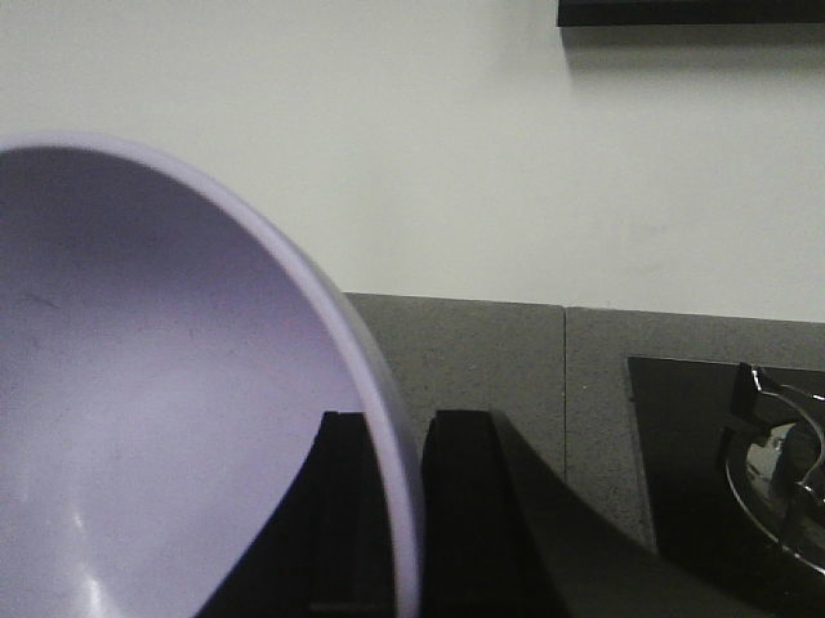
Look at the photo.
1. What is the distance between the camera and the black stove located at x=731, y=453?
approximately 51.1 centimeters
